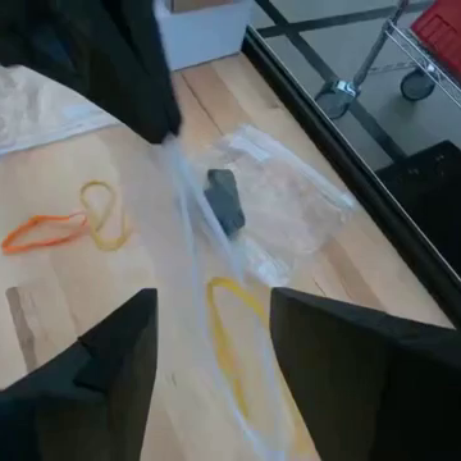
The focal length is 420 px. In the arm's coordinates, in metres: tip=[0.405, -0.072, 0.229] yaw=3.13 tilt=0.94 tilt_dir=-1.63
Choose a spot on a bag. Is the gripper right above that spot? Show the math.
Bag: pixel (229, 319)
Spot straight below the gripper: (166, 431)
Error right in the image ~ 0.054 m
Error up in the image ~ 0.090 m
Image right, in the arm's axes = (cos(yaw), sin(yaw)) = (cos(3.13), sin(3.13)) = (-1.000, 0.012)
Image up, in the arm's axes = (-sin(yaw), cos(yaw)) = (-0.012, -1.000)
Move = error right * image right + error up * image up = 0.054 * (-1.000, 0.012) + 0.090 * (-0.012, -1.000) = (-0.055, -0.089) m
New position = tip + move = (0.405, -0.072) + (-0.055, -0.089) = (0.350, -0.161) m
Distance to move = sqrt((-0.055)**2 + (-0.089)**2) = 0.105 m
Lined up (within 0.02 m)? 0.105 >= 0.02, so no
